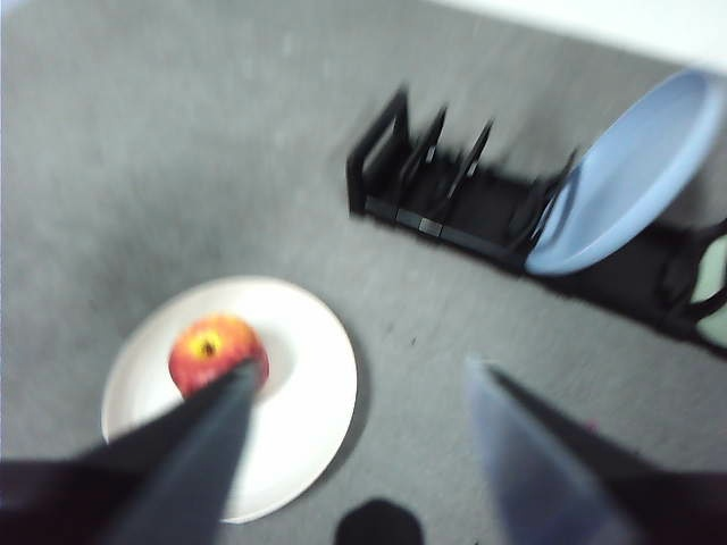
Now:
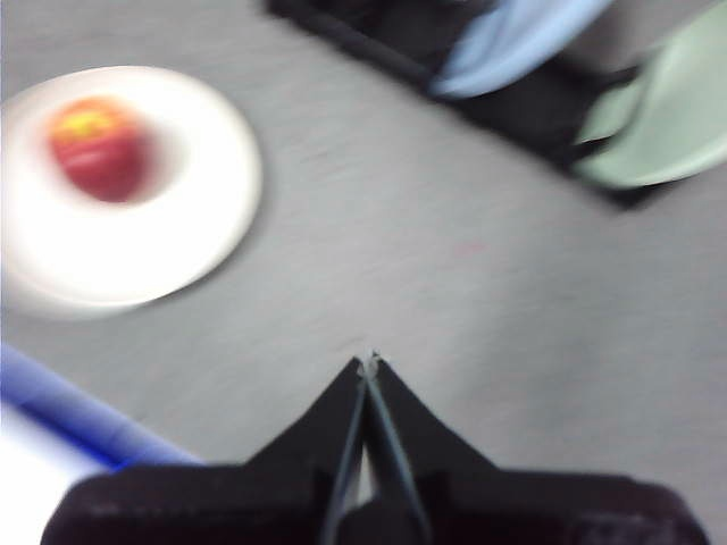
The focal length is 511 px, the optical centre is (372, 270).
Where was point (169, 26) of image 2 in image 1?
[270, 239]
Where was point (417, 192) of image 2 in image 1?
[518, 370]
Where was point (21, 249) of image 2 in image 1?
hidden
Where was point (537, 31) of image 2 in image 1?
[622, 213]
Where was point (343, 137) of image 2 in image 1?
[435, 321]
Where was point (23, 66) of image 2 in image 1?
[145, 289]
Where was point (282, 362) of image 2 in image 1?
out of view
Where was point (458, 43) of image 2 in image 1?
[535, 221]
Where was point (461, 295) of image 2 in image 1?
hidden
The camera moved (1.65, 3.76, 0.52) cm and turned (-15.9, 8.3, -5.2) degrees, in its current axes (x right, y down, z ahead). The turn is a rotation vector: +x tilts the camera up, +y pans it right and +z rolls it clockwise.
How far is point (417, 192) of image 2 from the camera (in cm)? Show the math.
Match in image 1: (518, 370)
Lens distortion: small
Without the rotation = (518, 370) rotated by (15.9, -8.3, 5.2) degrees = (436, 235)
Disparity in y = 235 - 192 = 43 px
Pixels from centre = 235 - 270 = -35 px
Depth = (focal length · move down - pixels from centre · move ahead) / disparity = (511 · 3.76 - (-35) · 0.52) / 43 = (1921.36 - (-18.2)) / 43 = 1939.56 / 43 = 45.1 cm
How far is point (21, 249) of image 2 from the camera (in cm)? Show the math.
Match in image 1: hidden, so can't triangulate
Depth by eye ≈ 37.9 cm
